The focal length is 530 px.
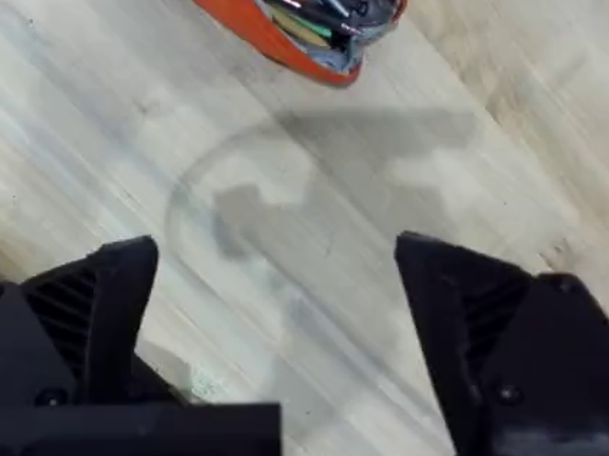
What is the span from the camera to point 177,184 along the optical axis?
0.45 meters

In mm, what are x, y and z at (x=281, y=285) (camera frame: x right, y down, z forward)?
(-22, 52, 481)

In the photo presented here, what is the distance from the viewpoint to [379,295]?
0.49 metres

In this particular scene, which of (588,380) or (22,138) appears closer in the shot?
(588,380)

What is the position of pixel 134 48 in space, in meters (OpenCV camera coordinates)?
(-0.141, -0.149, 0.423)

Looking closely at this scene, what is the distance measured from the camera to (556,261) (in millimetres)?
490

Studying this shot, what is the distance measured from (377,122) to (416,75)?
50 mm

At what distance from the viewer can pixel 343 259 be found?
18.84 inches

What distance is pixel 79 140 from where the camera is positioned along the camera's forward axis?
0.44 m

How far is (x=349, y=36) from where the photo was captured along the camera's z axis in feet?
1.29

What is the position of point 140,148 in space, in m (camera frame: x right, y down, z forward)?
(-0.142, -0.068, 0.444)

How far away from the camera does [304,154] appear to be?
453 mm

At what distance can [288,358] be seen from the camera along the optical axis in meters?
0.50

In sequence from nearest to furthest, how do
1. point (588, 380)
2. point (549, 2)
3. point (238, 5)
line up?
point (588, 380)
point (238, 5)
point (549, 2)

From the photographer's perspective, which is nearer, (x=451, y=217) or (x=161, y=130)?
(x=161, y=130)

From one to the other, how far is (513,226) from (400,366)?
16.4cm

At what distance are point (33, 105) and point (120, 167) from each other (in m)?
0.09

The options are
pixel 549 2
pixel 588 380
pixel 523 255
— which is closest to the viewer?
pixel 588 380

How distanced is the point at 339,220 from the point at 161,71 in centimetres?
19.8

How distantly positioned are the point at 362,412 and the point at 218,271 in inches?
7.73

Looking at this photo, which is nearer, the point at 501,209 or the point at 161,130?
the point at 161,130

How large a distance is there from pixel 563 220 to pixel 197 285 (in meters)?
0.33

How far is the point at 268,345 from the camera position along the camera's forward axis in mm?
496
